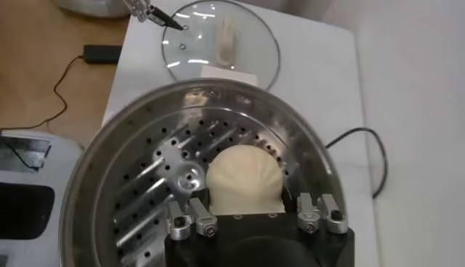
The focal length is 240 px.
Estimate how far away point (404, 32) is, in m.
0.505
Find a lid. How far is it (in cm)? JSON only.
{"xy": [225, 40], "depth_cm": 49.9}
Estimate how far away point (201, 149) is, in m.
0.340
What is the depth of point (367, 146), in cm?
56.0
